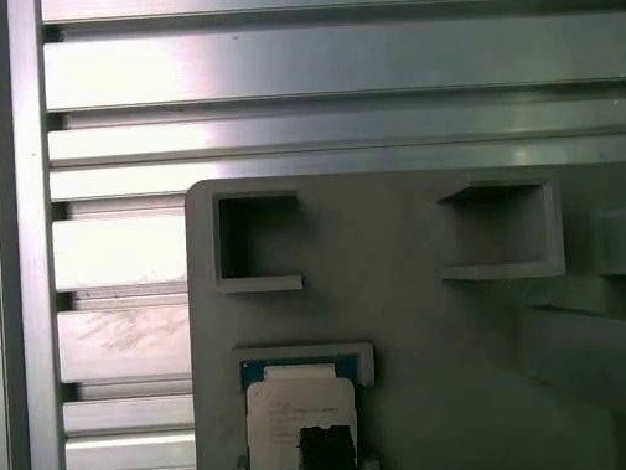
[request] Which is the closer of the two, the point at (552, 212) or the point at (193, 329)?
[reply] The point at (552, 212), I think.
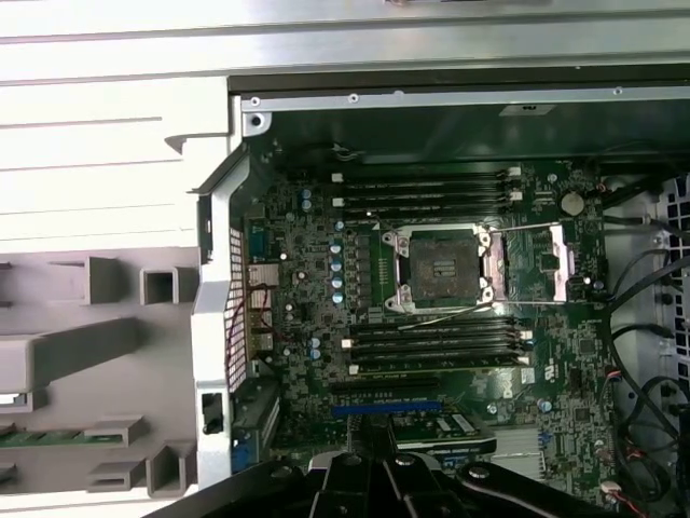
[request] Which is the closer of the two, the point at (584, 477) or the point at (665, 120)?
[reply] The point at (665, 120), I think.
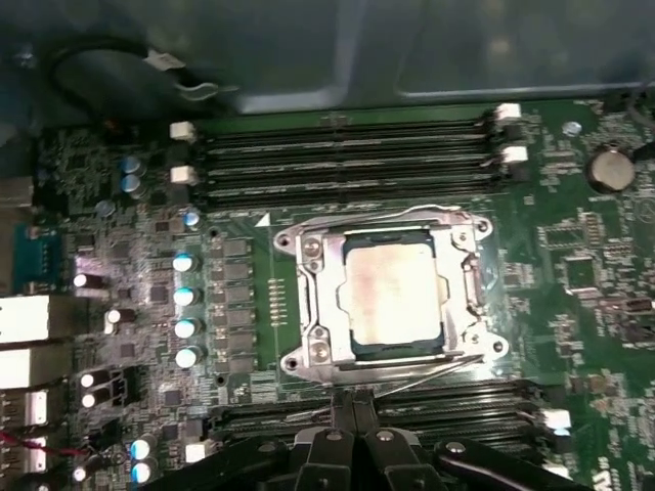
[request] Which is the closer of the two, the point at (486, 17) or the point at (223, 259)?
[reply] The point at (486, 17), I think.
